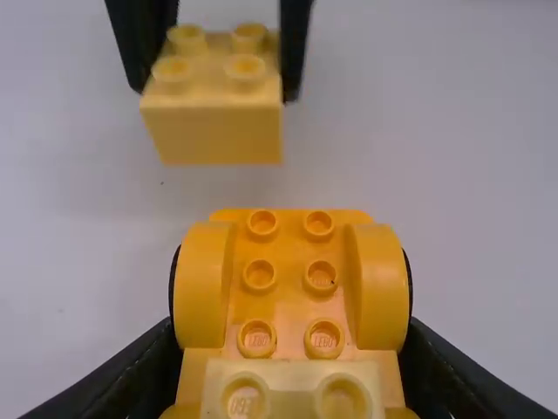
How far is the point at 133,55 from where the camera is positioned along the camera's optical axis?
7.8 centimetres

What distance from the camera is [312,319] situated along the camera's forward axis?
0.083 meters

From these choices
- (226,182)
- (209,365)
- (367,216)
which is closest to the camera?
(209,365)

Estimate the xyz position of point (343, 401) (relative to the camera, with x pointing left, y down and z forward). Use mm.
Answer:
(-11, 35, 63)

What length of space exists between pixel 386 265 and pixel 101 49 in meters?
0.198

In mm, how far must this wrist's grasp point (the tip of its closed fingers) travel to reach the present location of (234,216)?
38

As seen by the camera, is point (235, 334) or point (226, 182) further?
point (226, 182)

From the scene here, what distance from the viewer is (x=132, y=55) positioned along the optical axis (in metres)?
0.079

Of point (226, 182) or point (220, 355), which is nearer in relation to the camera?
point (220, 355)

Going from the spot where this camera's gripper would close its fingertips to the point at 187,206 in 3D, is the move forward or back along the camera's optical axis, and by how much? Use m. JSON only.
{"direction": "forward", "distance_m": 0.034}

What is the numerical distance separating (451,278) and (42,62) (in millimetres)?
225

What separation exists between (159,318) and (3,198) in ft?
0.273

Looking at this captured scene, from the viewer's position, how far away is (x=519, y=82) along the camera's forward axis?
178 millimetres

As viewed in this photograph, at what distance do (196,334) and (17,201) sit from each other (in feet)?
0.333

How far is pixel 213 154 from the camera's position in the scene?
85 mm

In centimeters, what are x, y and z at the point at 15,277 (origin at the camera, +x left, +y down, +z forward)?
(9.0, 2.1, 11.2)

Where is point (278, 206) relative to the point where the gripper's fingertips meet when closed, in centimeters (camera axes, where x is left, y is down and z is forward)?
(0.4, -3.7, 3.5)

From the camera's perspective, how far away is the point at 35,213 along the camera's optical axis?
126 mm

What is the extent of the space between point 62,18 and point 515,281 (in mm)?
276

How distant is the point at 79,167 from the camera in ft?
0.458

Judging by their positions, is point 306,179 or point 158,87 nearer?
point 158,87

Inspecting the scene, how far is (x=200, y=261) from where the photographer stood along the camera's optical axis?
0.081 m

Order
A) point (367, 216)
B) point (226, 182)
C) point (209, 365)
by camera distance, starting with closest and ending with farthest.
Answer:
point (209, 365) < point (367, 216) < point (226, 182)

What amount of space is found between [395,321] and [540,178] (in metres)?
0.108

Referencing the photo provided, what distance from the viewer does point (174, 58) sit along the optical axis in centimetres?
8.1

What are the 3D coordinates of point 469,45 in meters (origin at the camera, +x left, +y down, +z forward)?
(-0.107, -0.098, 0.198)

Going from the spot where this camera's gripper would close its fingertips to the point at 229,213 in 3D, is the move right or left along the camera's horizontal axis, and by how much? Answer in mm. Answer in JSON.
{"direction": "left", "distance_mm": 18}
